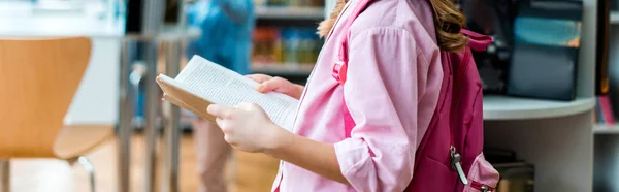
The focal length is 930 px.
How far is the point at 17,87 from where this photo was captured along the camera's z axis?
2586mm

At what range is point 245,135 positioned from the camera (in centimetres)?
128

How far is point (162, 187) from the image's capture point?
11.8ft

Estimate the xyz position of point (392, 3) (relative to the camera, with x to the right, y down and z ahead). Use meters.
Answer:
(0.12, -0.13, 1.30)

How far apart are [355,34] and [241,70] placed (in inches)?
98.4

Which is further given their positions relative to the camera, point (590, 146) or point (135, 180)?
point (135, 180)

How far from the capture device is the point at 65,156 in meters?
2.74

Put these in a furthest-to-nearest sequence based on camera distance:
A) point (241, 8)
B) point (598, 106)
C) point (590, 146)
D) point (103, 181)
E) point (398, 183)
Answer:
1. point (103, 181)
2. point (241, 8)
3. point (598, 106)
4. point (590, 146)
5. point (398, 183)

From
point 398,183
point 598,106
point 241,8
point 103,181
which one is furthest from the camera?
point 103,181

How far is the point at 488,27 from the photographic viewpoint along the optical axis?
87.0 inches

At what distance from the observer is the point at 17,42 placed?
2.54 metres

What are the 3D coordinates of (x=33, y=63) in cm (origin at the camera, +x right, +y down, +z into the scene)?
(-76, -9, 257)

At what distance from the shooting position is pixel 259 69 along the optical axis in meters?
5.77

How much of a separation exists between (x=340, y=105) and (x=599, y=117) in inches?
80.5

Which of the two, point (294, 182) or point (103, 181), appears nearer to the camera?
point (294, 182)

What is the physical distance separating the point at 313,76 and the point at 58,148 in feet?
5.40

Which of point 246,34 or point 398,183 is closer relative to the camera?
point 398,183

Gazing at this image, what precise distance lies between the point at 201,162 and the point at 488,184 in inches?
90.1

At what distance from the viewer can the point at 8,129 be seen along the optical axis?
2613 mm

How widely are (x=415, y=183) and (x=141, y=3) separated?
1.99m

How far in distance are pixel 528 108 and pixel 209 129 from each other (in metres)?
1.78

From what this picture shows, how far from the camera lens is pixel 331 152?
1.28 metres

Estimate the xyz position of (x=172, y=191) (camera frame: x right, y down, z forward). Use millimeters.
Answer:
(-517, 361, 3512)
